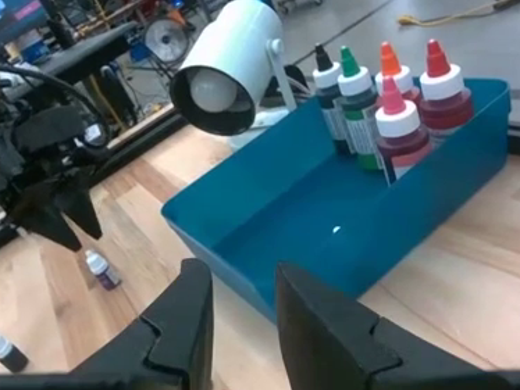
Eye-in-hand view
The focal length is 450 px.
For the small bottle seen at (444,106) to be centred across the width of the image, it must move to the left.
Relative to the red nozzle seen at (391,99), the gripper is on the left.
